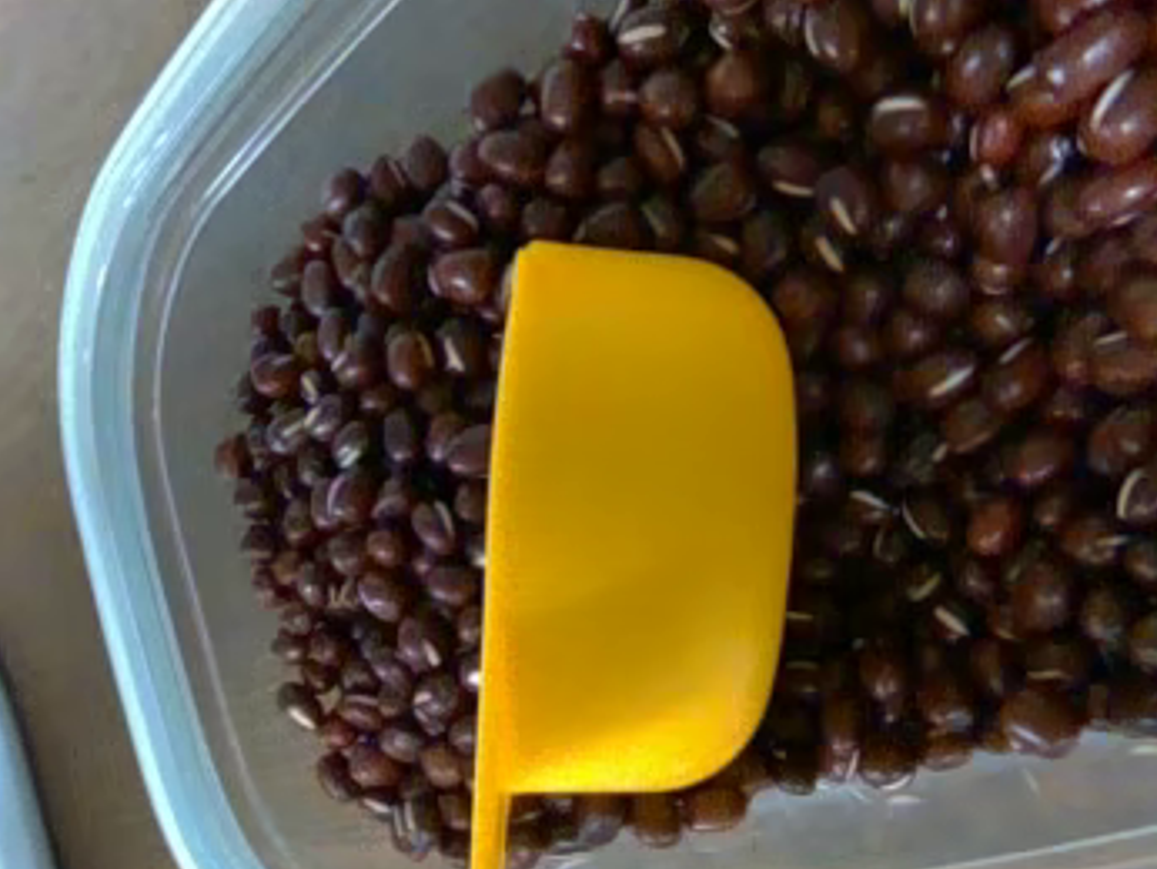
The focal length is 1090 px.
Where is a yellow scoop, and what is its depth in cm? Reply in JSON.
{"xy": [640, 459], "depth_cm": 10.2}
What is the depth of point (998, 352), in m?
0.103
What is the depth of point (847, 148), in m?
0.109
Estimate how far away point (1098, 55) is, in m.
0.092
